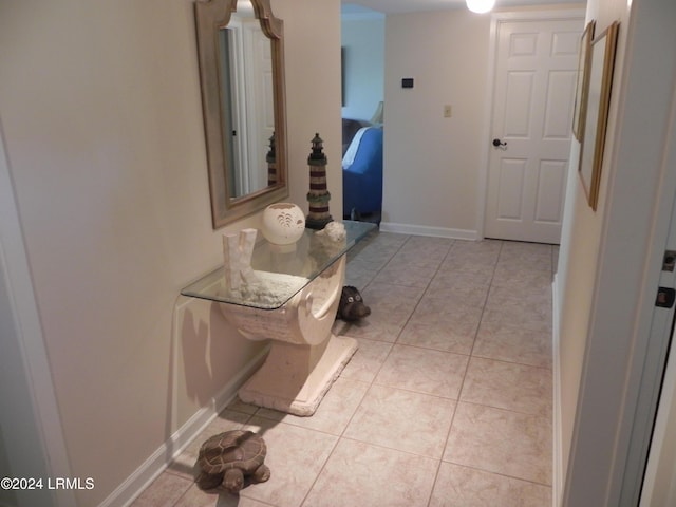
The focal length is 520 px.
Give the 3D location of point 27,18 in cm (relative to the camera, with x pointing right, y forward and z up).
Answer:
(-78, 129, 59)

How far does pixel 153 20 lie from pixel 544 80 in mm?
3491

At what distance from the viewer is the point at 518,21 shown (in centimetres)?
418

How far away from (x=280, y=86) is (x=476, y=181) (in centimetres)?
259

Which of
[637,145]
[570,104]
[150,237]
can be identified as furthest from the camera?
[570,104]

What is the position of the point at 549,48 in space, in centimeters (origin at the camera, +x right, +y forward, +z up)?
(170, 416, 165)

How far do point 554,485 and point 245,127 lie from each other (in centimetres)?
188

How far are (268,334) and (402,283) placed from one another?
5.74 feet

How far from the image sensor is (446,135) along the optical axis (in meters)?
4.59

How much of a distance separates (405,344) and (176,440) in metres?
1.34

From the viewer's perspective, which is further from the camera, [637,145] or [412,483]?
[412,483]

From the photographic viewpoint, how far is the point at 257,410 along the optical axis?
2.34 m

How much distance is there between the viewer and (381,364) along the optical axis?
2.68m

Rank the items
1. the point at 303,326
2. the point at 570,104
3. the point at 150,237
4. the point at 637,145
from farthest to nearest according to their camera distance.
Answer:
the point at 570,104 → the point at 303,326 → the point at 150,237 → the point at 637,145

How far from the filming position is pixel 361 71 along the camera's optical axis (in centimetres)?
656

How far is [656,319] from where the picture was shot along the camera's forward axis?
1.25 metres

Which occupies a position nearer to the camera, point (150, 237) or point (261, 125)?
point (150, 237)

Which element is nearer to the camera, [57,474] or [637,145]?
[637,145]

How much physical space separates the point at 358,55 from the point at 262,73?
448cm

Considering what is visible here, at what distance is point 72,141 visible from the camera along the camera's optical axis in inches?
56.9

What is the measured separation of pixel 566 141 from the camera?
14.2ft

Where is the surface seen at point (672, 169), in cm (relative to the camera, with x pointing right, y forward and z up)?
(74, 115, 19)

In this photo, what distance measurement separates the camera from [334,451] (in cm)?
205
